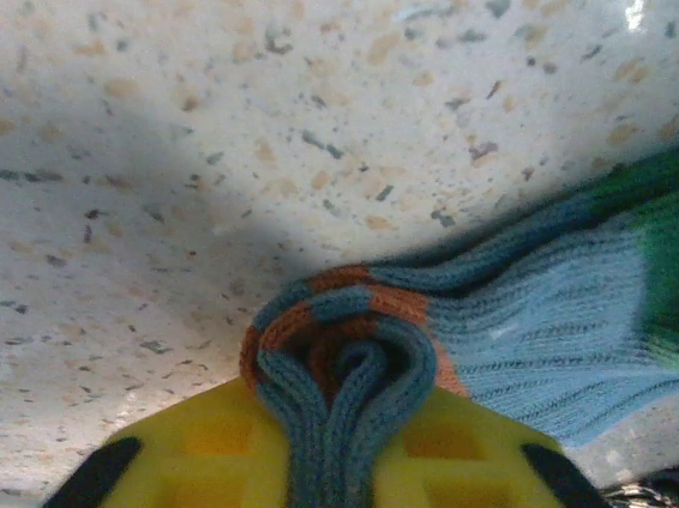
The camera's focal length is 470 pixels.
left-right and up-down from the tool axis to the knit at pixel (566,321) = Right: 4.3 centimeters / up: 1.8 centimeters
